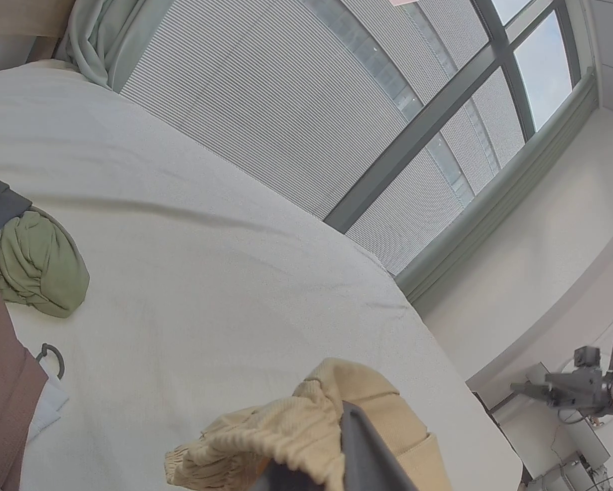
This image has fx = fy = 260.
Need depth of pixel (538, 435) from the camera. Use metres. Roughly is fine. around 1.46 m
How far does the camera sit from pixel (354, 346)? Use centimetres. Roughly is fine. around 57 cm
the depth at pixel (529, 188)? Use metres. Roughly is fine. around 1.68 m
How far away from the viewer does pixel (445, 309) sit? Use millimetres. around 1911 mm
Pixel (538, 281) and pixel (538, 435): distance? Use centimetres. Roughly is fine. around 155 cm
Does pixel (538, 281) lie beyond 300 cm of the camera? no
